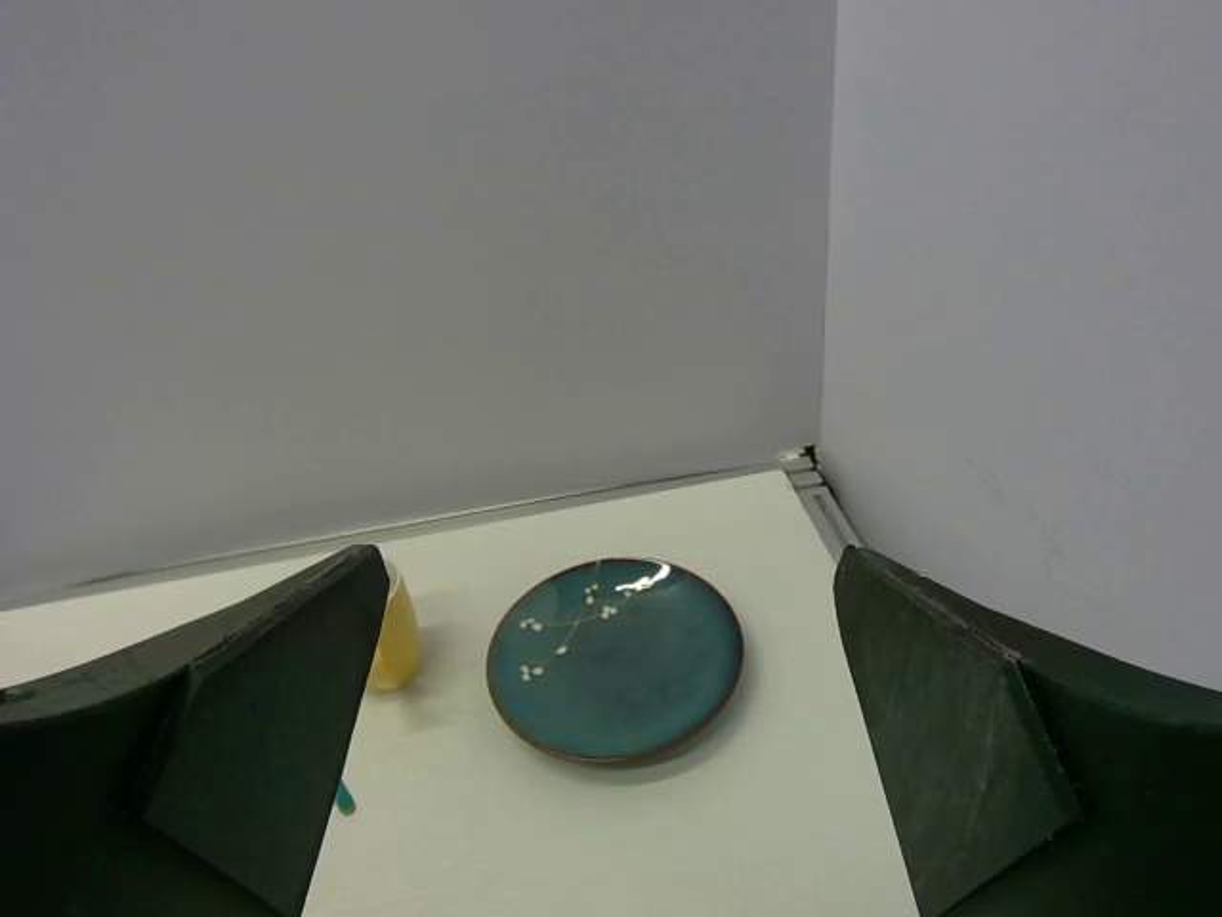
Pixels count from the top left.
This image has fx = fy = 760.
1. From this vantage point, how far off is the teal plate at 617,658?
639 mm
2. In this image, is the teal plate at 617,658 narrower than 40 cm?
Yes
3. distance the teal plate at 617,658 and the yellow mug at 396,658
185 mm
